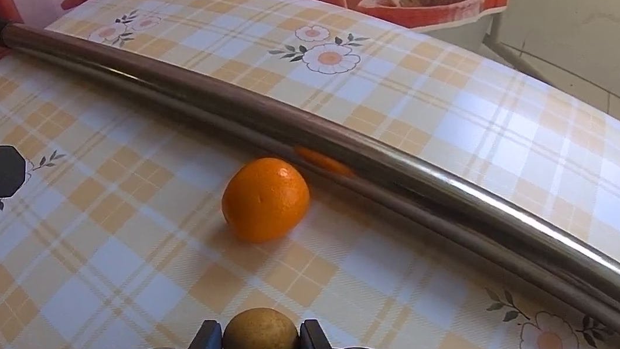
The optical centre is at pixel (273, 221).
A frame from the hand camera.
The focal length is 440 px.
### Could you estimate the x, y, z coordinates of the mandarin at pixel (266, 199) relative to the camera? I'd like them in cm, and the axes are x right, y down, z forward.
(0.3, -1.3, 18.4)

